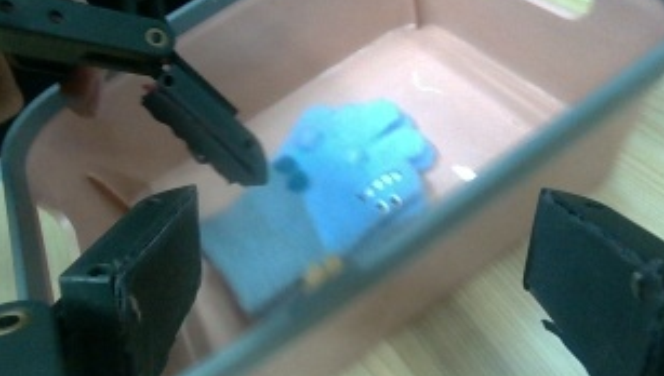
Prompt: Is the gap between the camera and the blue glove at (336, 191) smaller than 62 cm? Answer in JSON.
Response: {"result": true}

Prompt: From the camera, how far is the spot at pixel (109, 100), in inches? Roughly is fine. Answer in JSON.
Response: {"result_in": 10}

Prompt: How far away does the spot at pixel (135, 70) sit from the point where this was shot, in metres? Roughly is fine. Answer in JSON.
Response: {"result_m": 0.13}

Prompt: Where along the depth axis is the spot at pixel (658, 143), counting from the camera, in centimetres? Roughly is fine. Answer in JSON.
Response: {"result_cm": 23}

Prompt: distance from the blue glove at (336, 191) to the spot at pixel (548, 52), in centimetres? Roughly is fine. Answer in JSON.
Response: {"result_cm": 13}

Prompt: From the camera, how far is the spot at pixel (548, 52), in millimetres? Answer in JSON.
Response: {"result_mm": 249}

